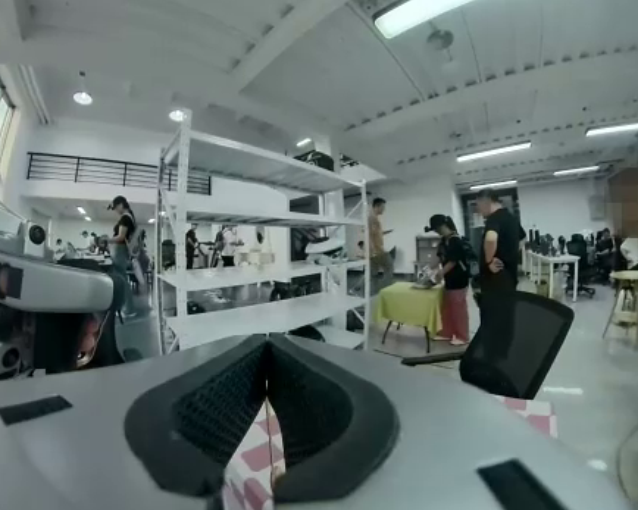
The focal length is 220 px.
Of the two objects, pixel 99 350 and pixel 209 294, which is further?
pixel 209 294

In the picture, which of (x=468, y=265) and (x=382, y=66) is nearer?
(x=382, y=66)

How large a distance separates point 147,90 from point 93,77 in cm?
139.7

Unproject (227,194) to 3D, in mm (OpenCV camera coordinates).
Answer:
(-2640, -1747, 5908)

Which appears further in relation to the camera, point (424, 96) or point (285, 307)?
point (424, 96)

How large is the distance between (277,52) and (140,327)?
316.9 cm

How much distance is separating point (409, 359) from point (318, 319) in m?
0.862

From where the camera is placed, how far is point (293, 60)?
1624mm

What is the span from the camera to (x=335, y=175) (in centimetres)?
202.1

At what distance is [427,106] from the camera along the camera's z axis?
2402 mm

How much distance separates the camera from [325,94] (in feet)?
7.321

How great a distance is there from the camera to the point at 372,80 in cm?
200.2

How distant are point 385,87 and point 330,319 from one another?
2841 mm

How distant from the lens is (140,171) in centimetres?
500.6

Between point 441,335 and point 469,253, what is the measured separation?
103.7cm

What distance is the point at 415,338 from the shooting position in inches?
110.24

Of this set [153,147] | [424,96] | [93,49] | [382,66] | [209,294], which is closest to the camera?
[93,49]

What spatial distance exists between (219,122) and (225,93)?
4.351 metres

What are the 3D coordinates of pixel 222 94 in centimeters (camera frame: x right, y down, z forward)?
(-85.7, -152.9, 164.8)

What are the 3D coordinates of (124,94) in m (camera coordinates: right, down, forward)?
(-4.710, -4.009, 3.312)

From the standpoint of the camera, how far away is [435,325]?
226.2 centimetres

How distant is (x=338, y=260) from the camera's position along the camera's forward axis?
6.759 ft

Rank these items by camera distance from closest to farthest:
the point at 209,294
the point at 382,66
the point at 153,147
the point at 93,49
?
the point at 93,49 → the point at 382,66 → the point at 209,294 → the point at 153,147
